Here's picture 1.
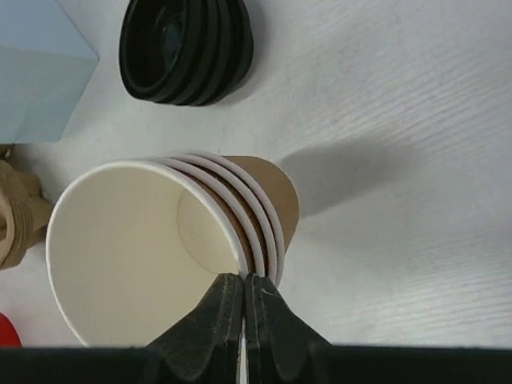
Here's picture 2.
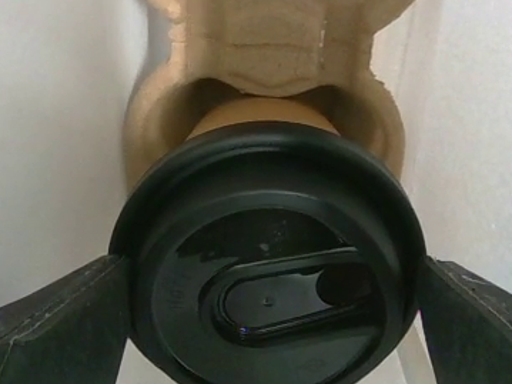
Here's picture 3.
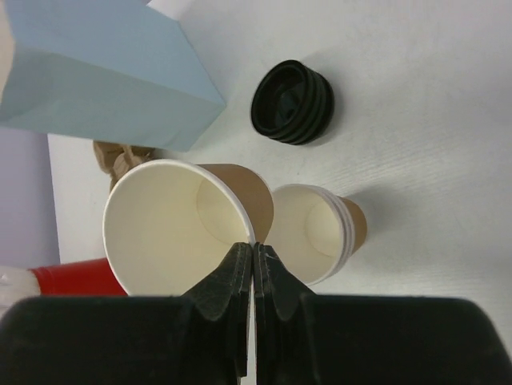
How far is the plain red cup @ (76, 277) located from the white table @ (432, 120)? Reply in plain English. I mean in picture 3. About 58.8cm, straight-line.
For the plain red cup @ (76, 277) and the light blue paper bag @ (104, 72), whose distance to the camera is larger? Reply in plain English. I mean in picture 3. The plain red cup sits farther back.
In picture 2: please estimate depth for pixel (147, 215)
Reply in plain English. Around 14.1cm.
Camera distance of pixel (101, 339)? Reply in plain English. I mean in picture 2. Somewhere near 12.8cm.
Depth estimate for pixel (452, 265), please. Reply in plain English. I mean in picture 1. I'd estimate 25.6cm.
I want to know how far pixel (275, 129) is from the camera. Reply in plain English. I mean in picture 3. The camera is 34.6cm from pixel (275, 129).
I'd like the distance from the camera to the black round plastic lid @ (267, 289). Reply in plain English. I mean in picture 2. I'd say 14.3cm.
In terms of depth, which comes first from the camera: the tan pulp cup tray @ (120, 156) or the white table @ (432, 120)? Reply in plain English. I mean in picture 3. The white table is closer to the camera.
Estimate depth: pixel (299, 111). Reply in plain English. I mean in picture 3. The camera is 32.8cm from pixel (299, 111).
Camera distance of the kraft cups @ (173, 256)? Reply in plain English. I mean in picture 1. Maybe 23.0cm.
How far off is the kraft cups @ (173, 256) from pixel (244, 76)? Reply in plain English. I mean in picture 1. Somewhere around 15.3cm.
